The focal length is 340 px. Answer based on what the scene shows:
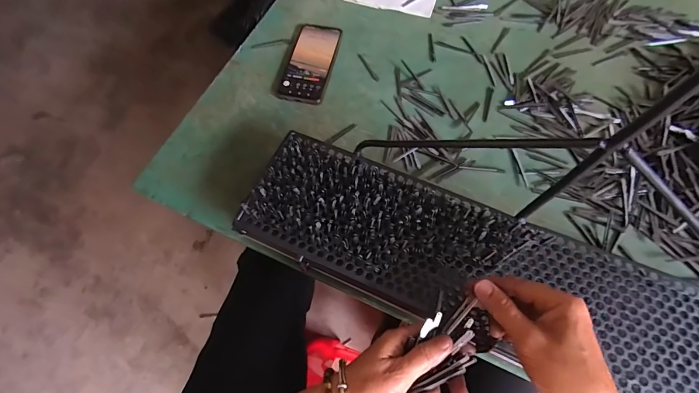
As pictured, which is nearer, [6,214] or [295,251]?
[295,251]

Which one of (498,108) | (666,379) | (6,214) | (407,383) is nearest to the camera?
(407,383)

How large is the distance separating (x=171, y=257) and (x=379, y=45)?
897 millimetres

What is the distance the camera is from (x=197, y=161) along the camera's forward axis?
1.682 ft

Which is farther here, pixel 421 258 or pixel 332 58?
pixel 332 58

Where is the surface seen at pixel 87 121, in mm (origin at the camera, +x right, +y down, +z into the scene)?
(-943, -270, 1240)

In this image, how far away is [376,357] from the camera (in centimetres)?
30.0

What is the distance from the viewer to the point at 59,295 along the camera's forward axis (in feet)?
3.510

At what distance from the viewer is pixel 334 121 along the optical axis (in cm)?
53.8

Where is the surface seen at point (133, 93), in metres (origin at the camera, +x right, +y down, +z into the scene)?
(-0.817, -0.390, 1.305)

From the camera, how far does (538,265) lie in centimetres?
37.2

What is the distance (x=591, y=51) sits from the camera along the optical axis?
580mm

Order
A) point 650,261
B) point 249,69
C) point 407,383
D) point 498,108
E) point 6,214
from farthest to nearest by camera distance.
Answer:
point 6,214, point 249,69, point 498,108, point 650,261, point 407,383

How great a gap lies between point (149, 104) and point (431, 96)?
1.195 metres

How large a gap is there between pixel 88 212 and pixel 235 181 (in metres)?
1.078

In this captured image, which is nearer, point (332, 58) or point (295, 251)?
point (295, 251)

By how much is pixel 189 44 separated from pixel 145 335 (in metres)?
1.095

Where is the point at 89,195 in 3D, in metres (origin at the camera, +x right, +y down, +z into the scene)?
(-0.942, -0.005, 1.250)

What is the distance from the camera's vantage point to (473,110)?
1.751ft

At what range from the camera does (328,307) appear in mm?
993

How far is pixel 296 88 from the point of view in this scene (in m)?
0.556

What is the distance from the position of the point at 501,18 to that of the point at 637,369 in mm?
564

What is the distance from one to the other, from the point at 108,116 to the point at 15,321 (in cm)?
75.4
